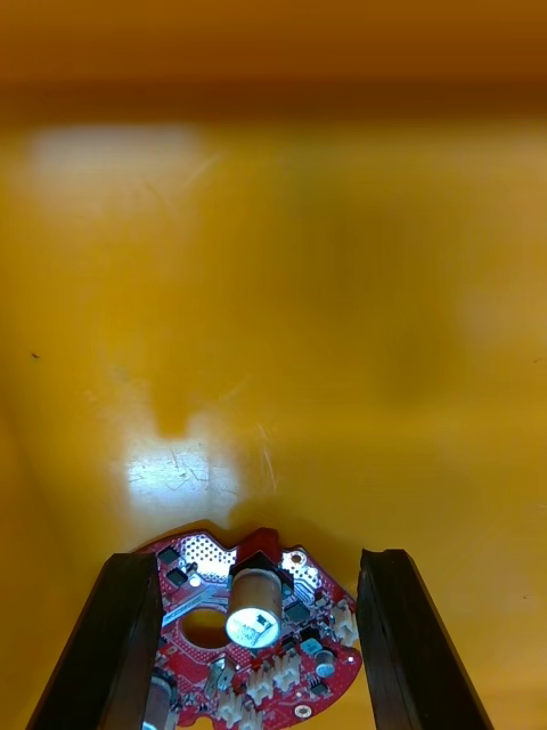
Input: Determine whether pixel column 362, row 144 is positioned farther from the camera than pixel column 364, row 687. True or false?
Output: false
Input: I'd like to know which is nearer the camera: pixel column 299, row 102 or pixel column 446, row 382.
Output: pixel column 299, row 102
Input: Give the 3D distance separating pixel column 299, row 102 and pixel column 252, row 262.
Output: 3.4 cm
Input: Let me know the depth of pixel column 247, row 156.
Output: 9.2 cm
Input: Please tell me the depth of pixel column 252, row 262 as seen from the camera.
Output: 10.1 cm
Input: What's the camera's distance to pixel column 320, row 253?
Output: 10.1 cm
